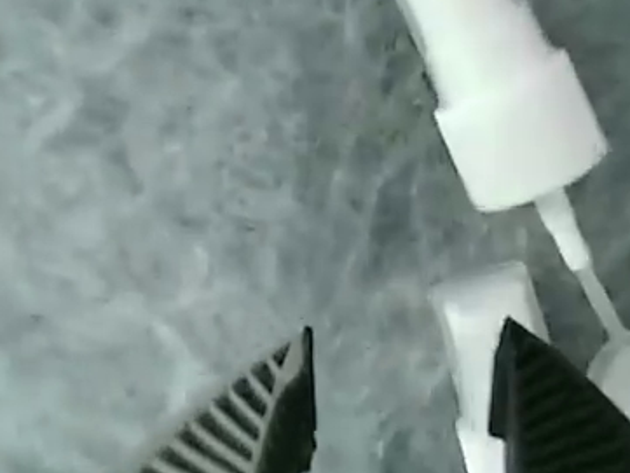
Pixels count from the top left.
what is distance of point (372,91) to the camera
Answer in a sentence. Its depth is about 0.132 metres.
Could you estimate how far point (332,154) is from the camera? Answer in a sentence. It's about 0.135 metres away.
In this picture, how far from the camera is point (339,91)? Tell me briefly. Estimated at 0.133 metres.
